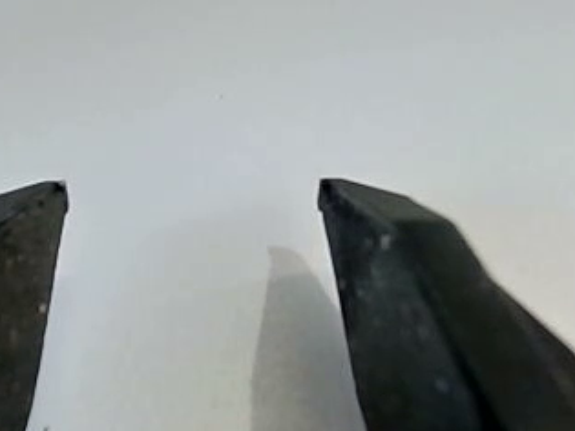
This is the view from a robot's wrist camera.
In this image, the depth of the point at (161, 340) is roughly 4 inches.
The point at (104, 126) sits 6 inches from the camera.
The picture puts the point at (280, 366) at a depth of 4 inches.
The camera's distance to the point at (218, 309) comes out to 4 inches.
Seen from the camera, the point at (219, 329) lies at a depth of 4 inches.
